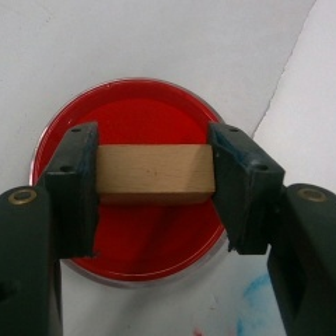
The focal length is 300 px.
Depth estimate for the small wooden block at x=153, y=174, please. Use millimetres.
Answer:
88 millimeters.
Depth estimate for the surface at x=150, y=176, please. Use millimetres.
Answer:
87 millimeters.
Depth estimate for the surface at x=153, y=191, please. Use millimetres.
Answer:
86 millimeters.
Depth estimate for the surface at x=213, y=305, please. Use millimetres.
Answer:
116 millimeters.
Depth estimate for the surface at x=126, y=321, please. Use millimetres.
Answer:
113 millimeters.
Depth estimate for the surface at x=309, y=27, please. Use millimetres.
Answer:
144 millimeters.
How far is the surface at x=27, y=146 from me, looking through this camera in millimetres?
Answer:
126 millimeters.
